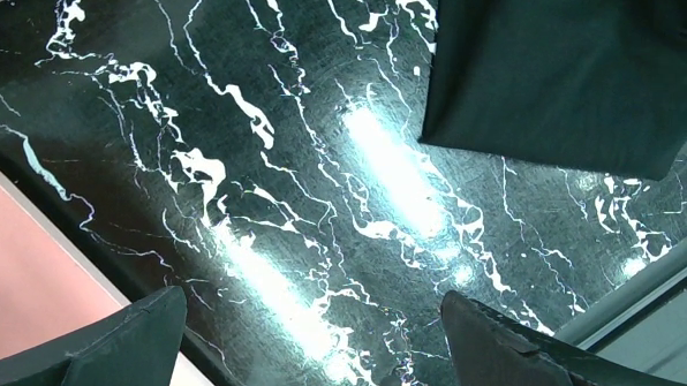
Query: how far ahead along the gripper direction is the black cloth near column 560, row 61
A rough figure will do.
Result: ~0.25 m
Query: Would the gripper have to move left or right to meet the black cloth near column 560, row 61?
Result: right
